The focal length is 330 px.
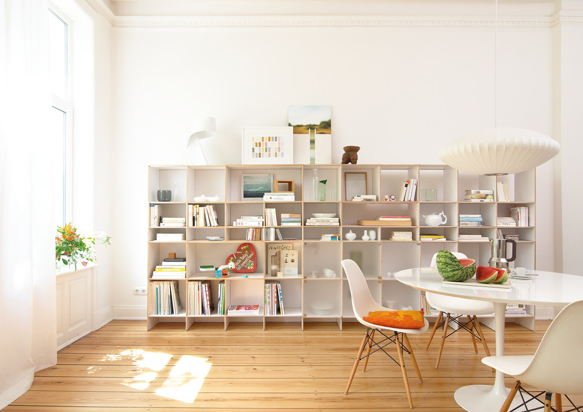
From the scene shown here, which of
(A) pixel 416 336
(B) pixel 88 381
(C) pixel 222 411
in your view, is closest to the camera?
(C) pixel 222 411

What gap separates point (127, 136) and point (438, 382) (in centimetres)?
407

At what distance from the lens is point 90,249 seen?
11.4 ft

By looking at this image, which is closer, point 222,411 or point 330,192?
point 222,411

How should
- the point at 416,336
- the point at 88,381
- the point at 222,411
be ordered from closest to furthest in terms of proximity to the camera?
the point at 222,411 → the point at 88,381 → the point at 416,336

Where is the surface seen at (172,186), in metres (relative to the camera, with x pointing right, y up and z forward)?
(-1.42, 0.23, 3.98)

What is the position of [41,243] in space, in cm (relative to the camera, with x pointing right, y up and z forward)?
(-198, -30, 262)

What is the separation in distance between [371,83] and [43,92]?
3318 millimetres

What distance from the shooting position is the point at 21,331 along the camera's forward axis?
7.83 feet

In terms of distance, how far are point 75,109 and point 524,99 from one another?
5252 millimetres

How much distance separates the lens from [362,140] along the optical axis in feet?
13.2

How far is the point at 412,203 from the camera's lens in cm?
380

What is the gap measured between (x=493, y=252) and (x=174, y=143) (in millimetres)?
3499

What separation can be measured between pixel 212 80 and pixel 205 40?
19.8 inches

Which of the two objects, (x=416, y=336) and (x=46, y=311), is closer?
(x=46, y=311)

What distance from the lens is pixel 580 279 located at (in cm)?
230

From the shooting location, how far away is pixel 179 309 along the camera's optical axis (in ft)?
12.4

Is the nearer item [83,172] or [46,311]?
[46,311]

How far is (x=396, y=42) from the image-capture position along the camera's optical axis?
13.2 feet

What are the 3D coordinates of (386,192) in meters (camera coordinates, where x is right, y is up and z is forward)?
(1.15, 0.16, 4.01)

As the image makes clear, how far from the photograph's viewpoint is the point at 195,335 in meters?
3.50

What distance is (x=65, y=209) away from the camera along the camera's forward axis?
3.53m

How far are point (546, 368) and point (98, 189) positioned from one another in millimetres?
4077
